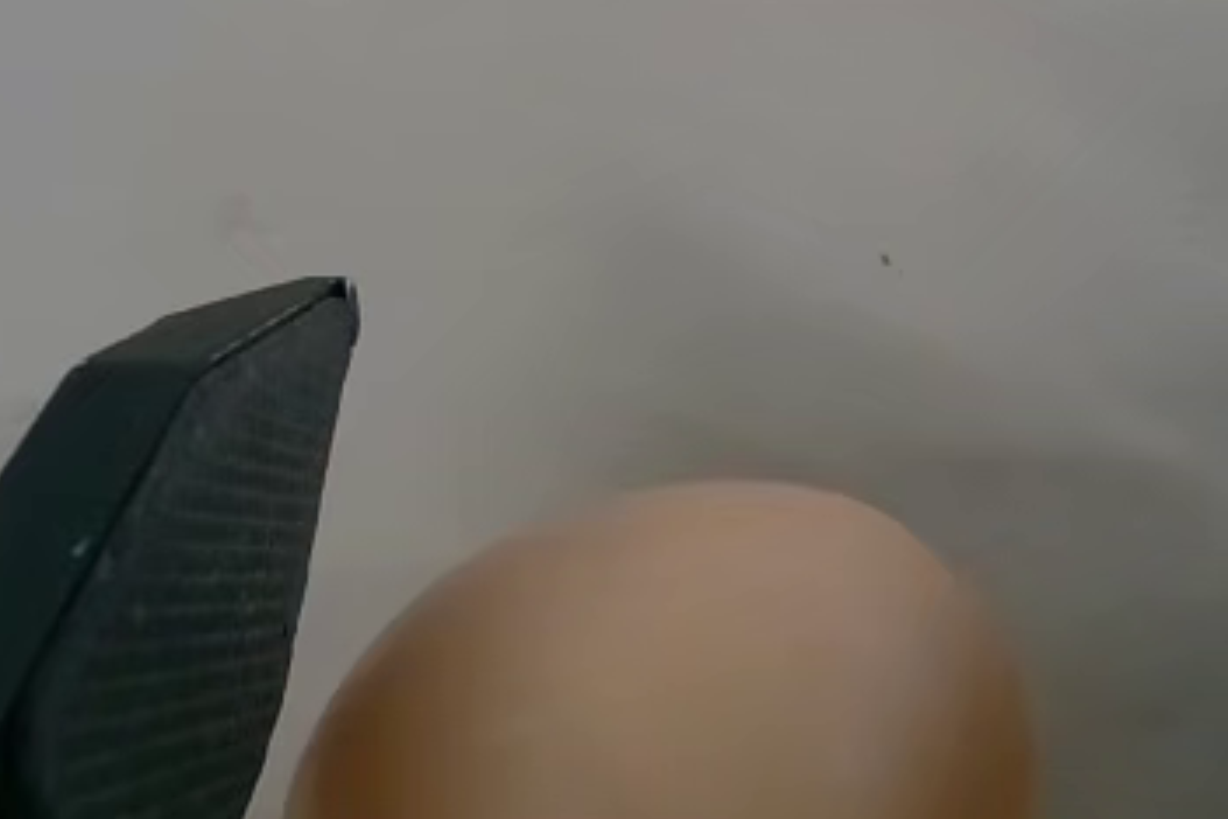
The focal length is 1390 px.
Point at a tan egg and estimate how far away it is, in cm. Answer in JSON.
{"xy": [666, 803], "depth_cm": 7.6}
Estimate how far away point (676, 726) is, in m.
0.079
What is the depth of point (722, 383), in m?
0.135
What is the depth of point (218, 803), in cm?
7.6
